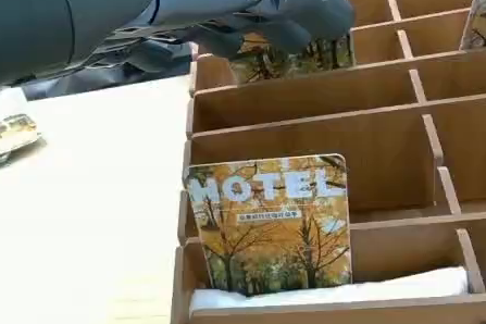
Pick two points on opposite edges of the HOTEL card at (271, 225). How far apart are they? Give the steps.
True span ≈ 5.4 cm
Edges: (198, 232), (348, 218)
Span in the image = √((348 − 198)² + (232 − 218)²) = 151 px
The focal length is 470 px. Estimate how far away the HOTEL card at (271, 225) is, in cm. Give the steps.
Depth = focal length × true span / span in the image = 470 × 5.4 / 151 = 16.8 cm
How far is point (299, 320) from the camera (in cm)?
15.3
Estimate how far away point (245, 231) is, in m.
0.169
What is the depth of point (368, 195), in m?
0.213
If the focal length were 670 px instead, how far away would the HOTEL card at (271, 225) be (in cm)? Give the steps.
Depth = focal length × true span / span in the image = 670 × 5.4 / 151 = 24.0 cm
